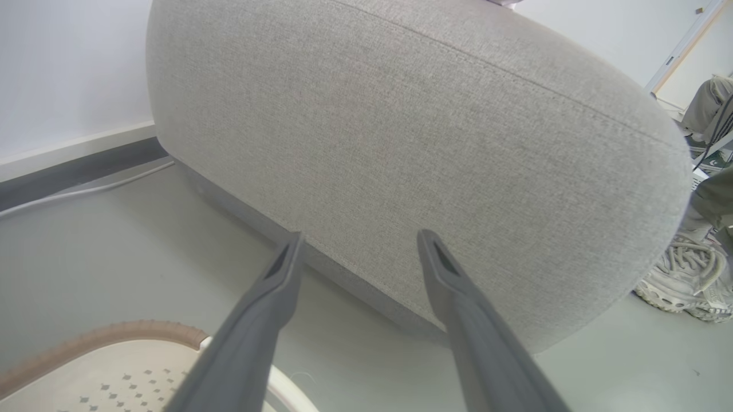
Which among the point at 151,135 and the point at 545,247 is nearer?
the point at 545,247

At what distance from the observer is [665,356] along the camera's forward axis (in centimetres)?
47.9

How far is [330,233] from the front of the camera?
0.906 ft

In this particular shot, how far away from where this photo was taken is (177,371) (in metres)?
0.182

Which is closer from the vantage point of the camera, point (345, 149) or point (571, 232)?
point (571, 232)

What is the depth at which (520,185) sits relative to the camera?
187 millimetres

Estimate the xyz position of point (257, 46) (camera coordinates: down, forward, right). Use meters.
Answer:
(-0.144, 0.232, -0.094)

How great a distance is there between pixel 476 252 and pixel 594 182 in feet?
0.288

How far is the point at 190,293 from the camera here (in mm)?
346

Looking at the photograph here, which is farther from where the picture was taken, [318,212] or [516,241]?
[318,212]

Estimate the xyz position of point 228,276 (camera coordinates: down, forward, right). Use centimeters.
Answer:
(8.1, 38.1, -19.4)

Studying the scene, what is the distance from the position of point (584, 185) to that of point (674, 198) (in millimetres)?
65

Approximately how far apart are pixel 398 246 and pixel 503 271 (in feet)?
0.277

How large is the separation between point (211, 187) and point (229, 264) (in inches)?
4.63

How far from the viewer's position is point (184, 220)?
432 millimetres

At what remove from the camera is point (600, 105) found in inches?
6.97

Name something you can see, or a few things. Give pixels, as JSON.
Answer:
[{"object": "cable", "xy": [86, 191]}]

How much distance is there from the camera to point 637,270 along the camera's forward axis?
197 mm
